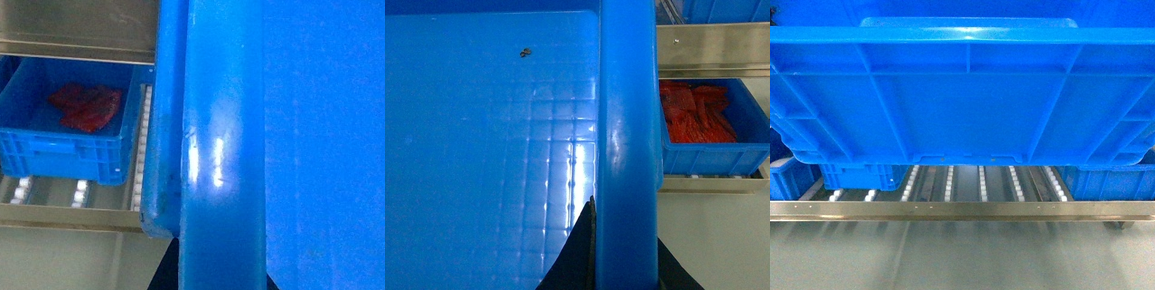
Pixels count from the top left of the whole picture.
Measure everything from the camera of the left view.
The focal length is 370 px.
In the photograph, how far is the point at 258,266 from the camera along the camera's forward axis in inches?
2.55

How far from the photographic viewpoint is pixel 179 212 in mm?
82

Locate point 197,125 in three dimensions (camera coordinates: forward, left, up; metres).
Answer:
(0.072, -0.001, 0.004)

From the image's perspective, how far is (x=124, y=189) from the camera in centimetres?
92.1

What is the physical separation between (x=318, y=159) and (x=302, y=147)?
0.013 m

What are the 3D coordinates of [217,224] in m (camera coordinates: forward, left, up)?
(0.066, -0.004, -0.014)

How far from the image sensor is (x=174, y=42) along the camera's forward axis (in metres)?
0.095

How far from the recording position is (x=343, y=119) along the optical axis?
250 millimetres

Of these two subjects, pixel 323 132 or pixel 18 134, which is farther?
pixel 18 134

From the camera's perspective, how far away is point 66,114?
1.030m

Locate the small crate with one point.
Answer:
[62,128]

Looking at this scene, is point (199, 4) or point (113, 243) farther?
point (113, 243)

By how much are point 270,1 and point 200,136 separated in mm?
259

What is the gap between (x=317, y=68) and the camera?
26.7cm

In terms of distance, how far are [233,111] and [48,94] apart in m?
1.126

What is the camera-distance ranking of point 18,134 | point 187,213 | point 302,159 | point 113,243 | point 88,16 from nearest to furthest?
point 187,213, point 302,159, point 88,16, point 18,134, point 113,243

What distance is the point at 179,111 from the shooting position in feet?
0.287

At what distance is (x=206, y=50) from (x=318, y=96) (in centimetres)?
20.2
